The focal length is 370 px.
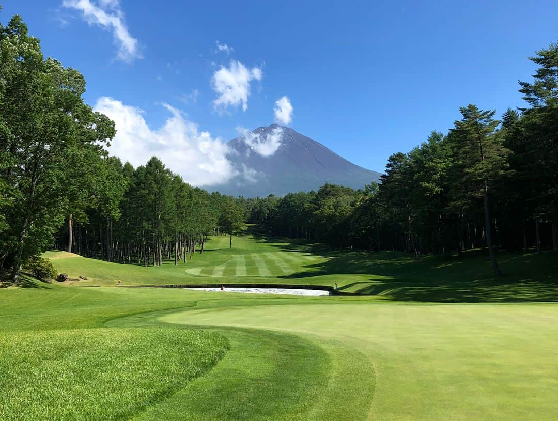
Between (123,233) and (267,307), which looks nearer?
(267,307)

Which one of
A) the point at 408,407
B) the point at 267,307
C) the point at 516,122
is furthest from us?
the point at 516,122

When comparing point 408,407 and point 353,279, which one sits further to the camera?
point 353,279

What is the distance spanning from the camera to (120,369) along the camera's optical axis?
7.30m

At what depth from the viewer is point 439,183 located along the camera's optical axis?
181 feet

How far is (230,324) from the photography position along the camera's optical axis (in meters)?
13.2

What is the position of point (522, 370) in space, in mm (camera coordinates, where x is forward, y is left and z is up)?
(6348, -4158, -2731)

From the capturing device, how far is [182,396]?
6.00 metres

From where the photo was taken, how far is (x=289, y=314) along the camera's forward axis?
50.1 feet

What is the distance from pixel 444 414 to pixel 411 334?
16.7 ft

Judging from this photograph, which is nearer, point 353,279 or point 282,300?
point 282,300

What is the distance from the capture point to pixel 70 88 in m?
30.6

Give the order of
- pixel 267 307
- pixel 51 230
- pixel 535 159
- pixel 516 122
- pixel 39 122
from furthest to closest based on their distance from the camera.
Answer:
pixel 516 122 → pixel 535 159 → pixel 51 230 → pixel 39 122 → pixel 267 307

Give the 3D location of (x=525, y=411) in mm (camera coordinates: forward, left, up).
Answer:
(4758, -3156, -2583)

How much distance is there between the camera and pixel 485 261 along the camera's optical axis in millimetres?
46344

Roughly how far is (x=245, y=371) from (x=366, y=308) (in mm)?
10874

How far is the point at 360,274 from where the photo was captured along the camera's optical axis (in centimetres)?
4944

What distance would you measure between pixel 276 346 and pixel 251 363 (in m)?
1.44

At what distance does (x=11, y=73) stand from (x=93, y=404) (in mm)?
25204

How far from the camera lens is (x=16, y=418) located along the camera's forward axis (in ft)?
17.4

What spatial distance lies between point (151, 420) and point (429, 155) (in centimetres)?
6607

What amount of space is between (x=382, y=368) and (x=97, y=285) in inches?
1499

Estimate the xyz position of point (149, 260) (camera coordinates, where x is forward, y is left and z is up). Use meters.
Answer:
(79.81, 27.83, -10.78)
